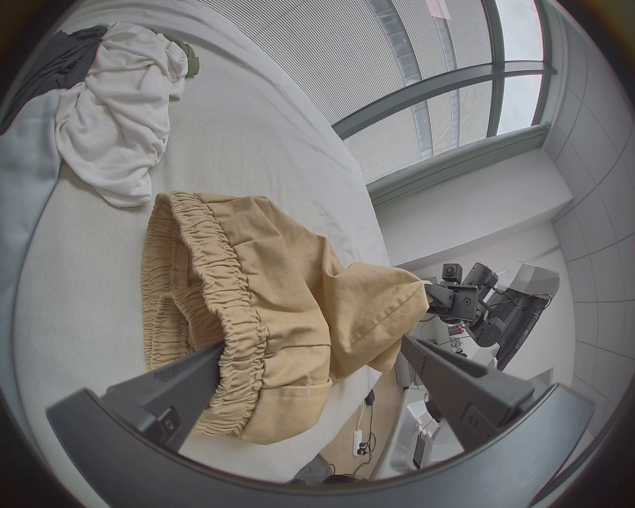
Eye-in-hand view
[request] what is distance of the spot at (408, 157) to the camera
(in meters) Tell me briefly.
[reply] The camera sees the spot at (408, 157) at a depth of 1.495 m.
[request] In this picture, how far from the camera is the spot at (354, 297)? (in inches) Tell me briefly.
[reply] The spot at (354, 297) is at a depth of 7.8 in.
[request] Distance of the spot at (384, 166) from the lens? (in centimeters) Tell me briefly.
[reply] In this image, the depth of the spot at (384, 166) is roughly 159.5 cm.
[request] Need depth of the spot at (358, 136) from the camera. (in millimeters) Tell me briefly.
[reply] Relative to the camera, the spot at (358, 136) sits at a depth of 1263 mm.
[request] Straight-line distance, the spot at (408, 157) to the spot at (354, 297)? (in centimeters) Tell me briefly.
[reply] Between the spot at (408, 157) and the spot at (354, 297), the distance is 189.4 cm.
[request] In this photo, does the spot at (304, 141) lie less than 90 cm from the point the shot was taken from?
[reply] Yes
